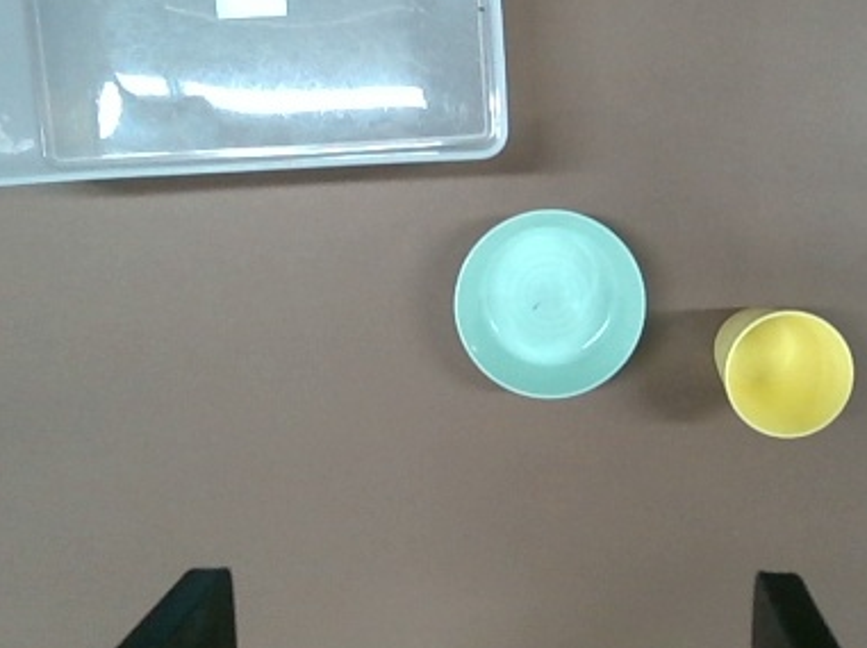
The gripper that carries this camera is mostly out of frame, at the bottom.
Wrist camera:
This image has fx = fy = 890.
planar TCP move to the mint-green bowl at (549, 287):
10 mm right, 27 mm up
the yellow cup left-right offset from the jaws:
165 mm right
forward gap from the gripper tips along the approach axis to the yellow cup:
413 mm
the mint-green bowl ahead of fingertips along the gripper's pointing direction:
432 mm
